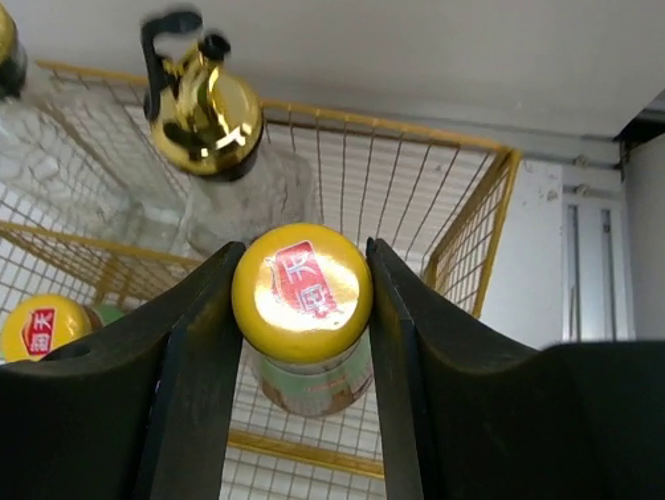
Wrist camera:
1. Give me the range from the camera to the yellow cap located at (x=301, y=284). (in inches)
It's about 4.5 in away.
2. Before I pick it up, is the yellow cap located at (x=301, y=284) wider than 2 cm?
yes
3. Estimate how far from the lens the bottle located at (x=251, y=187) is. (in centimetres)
19.4 cm from the camera.
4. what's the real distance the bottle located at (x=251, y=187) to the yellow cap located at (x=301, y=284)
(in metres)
It's about 0.086 m.
